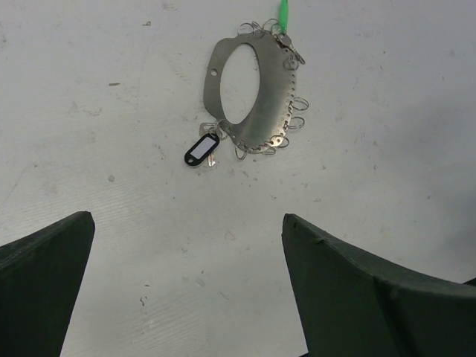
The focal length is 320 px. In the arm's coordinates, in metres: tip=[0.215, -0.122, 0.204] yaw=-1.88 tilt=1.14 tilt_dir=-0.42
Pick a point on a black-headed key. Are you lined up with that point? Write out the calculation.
Black-headed key: at (201, 149)
Going straight down, the gripper lands at: (147, 241)
Gap right in the image ≈ 0.055 m
Gap up in the image ≈ 0.104 m
Image right, in the arm's axes = (cos(yaw), sin(yaw)) = (cos(-1.88), sin(-1.88)) = (-0.304, -0.953)
Image up, in the arm's axes = (-sin(yaw), cos(yaw)) = (0.953, -0.304)
Move = gap right × image right + gap up × image up = 0.055 × (-0.304, -0.953) + 0.104 × (0.953, -0.304) = (0.082, -0.084) m
Target = tip + move = (0.215, -0.122) + (0.082, -0.084) = (0.297, -0.206) m
Distance to move = √(0.082² + (-0.084)²) = 0.117 m
Lined up (within 0.02 m)? 0.117 ≥ 0.02, so no
